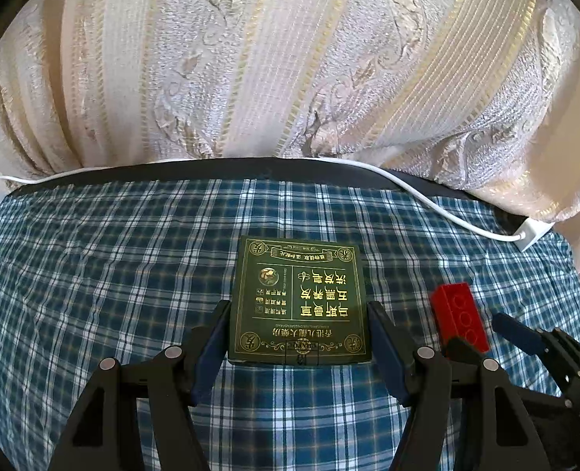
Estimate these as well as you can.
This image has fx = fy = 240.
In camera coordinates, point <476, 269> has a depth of 197 millimetres.
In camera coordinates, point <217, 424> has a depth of 107 millimetres.
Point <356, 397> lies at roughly 124 millimetres from the camera.
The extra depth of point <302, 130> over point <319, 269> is 122 millimetres.
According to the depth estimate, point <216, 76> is 193 millimetres from the camera.
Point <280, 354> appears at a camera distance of 93 millimetres.
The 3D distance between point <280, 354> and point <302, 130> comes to 221 millimetres.
